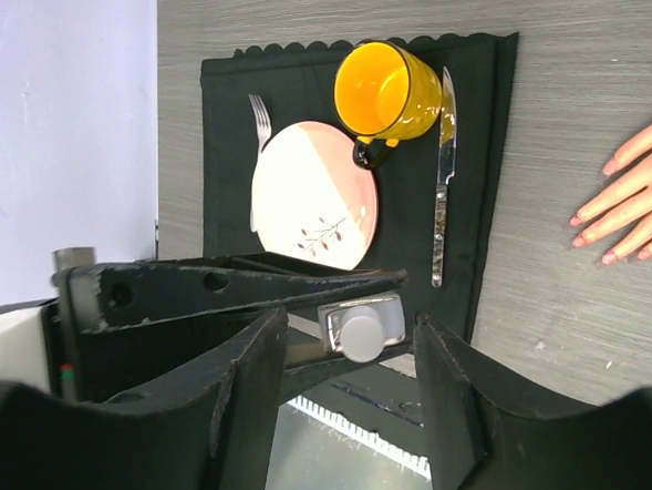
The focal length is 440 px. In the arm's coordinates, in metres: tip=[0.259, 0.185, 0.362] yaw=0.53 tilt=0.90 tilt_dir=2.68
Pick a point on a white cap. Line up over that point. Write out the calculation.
White cap: pixel (362, 338)
Where the gripper would land: (396, 299)
Offset right in the image ≈ -0.007 m
Offset up in the image ≈ -0.013 m
Image right, in the arm's axes = (cos(yaw), sin(yaw)) = (cos(0.53), sin(0.53)) = (0.863, 0.506)
Image up, in the arm's axes = (-sin(yaw), cos(yaw)) = (-0.506, 0.863)
Move = offset right · image right + offset up · image up = -0.007 · (0.863, 0.506) + (-0.013) · (-0.506, 0.863) = (0.001, -0.015) m
Goal = tip + move = (0.259, 0.185) + (0.001, -0.015) = (0.260, 0.170) m
Length of the move = √(0.001² + (-0.015)²) = 0.015 m
Lined up to begin with (within 0.02 m)? 0.015 < 0.02, so yes
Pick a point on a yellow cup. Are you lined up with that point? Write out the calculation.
Yellow cup: pixel (387, 91)
Where the gripper would land: (396, 299)
Offset right in the image ≈ -0.176 m
Offset up in the image ≈ 0.157 m
Image right, in the arm's axes = (cos(yaw), sin(yaw)) = (cos(0.53), sin(0.53)) = (0.863, 0.506)
Image up, in the arm's axes = (-sin(yaw), cos(yaw)) = (-0.506, 0.863)
Move = offset right · image right + offset up · image up = -0.176 · (0.863, 0.506) + 0.157 · (-0.506, 0.863) = (-0.231, 0.046) m
Goal = tip + move = (0.259, 0.185) + (-0.231, 0.046) = (0.028, 0.231) m
Length of the move = √((-0.231)² + 0.046²) = 0.236 m
Lined up (within 0.02 m)? 0.236 ≥ 0.02, so no
